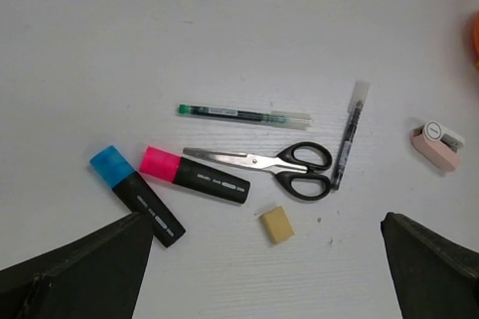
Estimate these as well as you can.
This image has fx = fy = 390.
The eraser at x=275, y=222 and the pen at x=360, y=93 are 19.2 cm apart.
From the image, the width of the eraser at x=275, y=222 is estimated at 2.5 cm.
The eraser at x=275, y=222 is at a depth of 38.7 cm.
